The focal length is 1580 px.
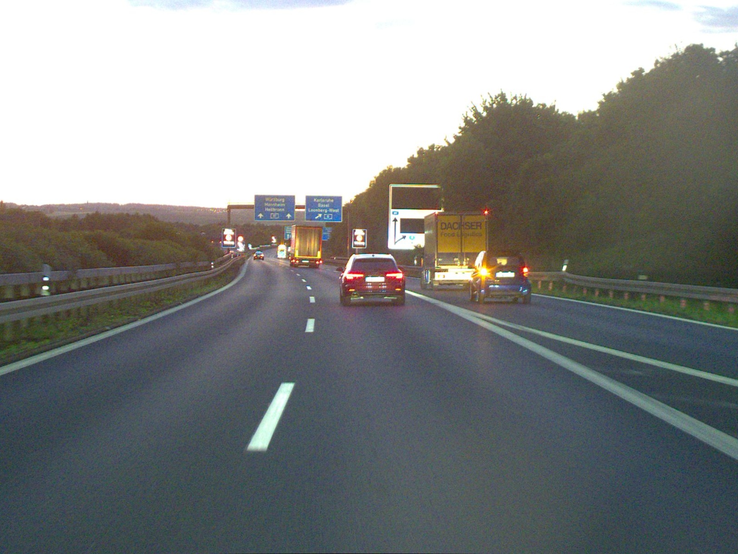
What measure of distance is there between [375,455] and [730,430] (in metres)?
3.35

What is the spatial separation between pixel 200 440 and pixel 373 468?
2.03 metres

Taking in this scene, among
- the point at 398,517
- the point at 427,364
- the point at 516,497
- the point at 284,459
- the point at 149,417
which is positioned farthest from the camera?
the point at 427,364

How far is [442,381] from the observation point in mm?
18541

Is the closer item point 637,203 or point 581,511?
point 581,511

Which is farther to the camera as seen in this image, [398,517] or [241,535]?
[398,517]

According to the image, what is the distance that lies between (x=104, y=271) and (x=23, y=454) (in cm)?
2225

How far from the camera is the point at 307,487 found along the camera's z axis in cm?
1030

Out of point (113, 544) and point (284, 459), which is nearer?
point (113, 544)

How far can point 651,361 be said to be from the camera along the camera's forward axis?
21.9 metres

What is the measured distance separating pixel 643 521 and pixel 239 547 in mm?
2390

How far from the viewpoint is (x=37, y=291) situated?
2780cm

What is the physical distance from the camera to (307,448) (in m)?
12.6

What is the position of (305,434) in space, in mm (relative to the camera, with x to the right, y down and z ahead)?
(-535, 1309, 13279)

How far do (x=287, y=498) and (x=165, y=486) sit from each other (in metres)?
0.95

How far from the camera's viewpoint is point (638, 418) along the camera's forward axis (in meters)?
14.7

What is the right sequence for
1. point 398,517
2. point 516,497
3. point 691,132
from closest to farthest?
point 398,517 → point 516,497 → point 691,132

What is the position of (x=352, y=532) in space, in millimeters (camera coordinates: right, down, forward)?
(-91, 1381, 8600)

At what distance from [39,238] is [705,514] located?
23743mm

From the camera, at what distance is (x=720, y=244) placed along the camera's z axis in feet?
236

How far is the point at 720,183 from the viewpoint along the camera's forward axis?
2934 inches

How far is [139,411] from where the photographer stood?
1499cm

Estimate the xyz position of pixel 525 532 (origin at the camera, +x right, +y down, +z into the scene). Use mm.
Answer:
(855, 1387, 8668)
